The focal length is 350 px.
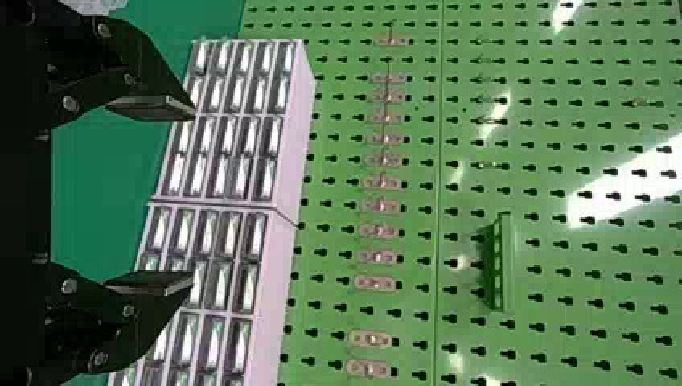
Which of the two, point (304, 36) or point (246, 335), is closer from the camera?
point (246, 335)

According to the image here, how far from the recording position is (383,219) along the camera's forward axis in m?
0.694

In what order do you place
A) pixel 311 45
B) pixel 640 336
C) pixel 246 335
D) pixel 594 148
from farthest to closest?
pixel 311 45 > pixel 594 148 > pixel 640 336 > pixel 246 335

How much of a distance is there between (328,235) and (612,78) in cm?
67.8

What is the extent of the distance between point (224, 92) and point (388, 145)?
13.41 inches

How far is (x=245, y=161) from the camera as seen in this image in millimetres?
587

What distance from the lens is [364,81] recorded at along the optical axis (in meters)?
0.817

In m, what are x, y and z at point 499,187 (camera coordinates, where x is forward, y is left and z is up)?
(0.685, -0.310, 0.018)

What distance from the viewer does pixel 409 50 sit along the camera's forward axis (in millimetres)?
797

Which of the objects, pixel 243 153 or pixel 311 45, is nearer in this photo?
pixel 243 153

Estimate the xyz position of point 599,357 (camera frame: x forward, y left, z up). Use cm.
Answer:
(58.3, -43.6, -27.5)

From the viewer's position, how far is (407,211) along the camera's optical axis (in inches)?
27.26

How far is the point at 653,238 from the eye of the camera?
62.5cm

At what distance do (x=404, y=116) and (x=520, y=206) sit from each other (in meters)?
0.297

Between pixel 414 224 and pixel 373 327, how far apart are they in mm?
209

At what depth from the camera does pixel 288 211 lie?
0.645m

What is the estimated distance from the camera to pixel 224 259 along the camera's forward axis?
1.776 ft

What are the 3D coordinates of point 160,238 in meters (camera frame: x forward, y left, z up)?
(0.566, 0.299, -0.070)

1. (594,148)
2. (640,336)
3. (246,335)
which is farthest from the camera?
(594,148)

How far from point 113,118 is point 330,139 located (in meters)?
0.411

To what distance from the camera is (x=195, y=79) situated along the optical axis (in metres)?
0.654

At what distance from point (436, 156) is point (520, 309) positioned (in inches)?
12.85
